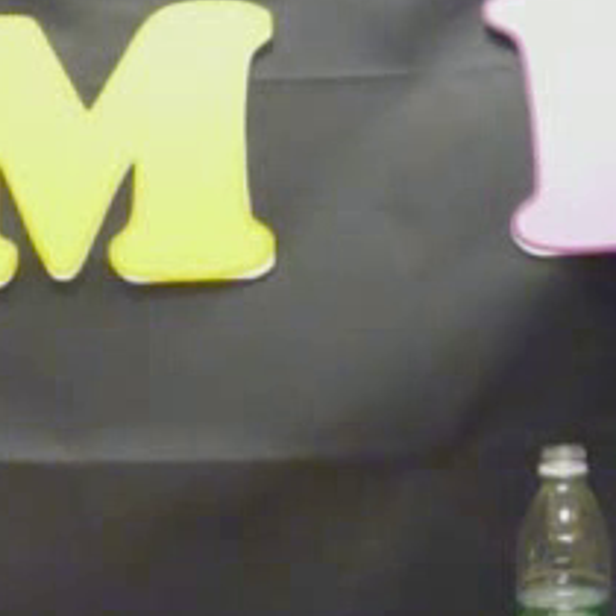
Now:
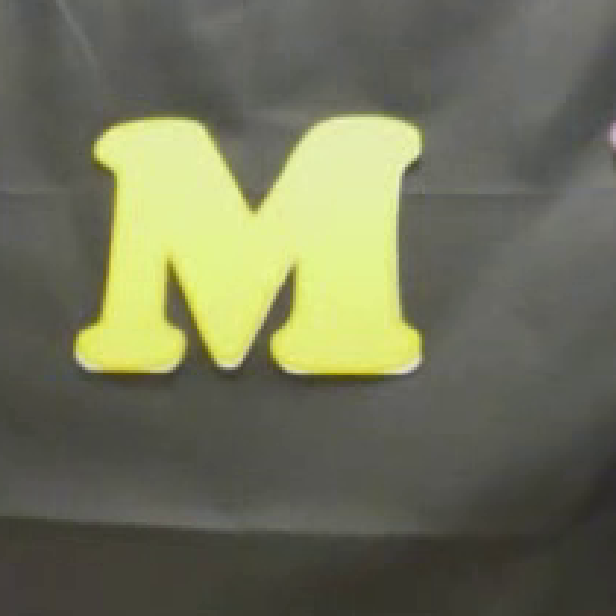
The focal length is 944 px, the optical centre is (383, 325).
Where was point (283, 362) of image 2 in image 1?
[122, 270]
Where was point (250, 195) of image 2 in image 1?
[85, 90]
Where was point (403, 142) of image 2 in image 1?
[252, 25]
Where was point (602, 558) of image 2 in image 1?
[487, 482]
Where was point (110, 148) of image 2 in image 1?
out of view
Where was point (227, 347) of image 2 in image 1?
[62, 257]
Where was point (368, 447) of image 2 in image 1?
[220, 362]
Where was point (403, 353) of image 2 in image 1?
[254, 254]
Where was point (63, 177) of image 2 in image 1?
out of view
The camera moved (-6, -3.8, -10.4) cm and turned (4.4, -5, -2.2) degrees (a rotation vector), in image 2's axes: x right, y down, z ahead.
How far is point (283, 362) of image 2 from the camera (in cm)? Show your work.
Same point in image 1: (122, 270)
Lens distortion: too large to triangulate
Depth ≈ 92.9 cm
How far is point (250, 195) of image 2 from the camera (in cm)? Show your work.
Same point in image 1: (85, 90)
Lens distortion: too large to triangulate
Depth ≈ 95.9 cm
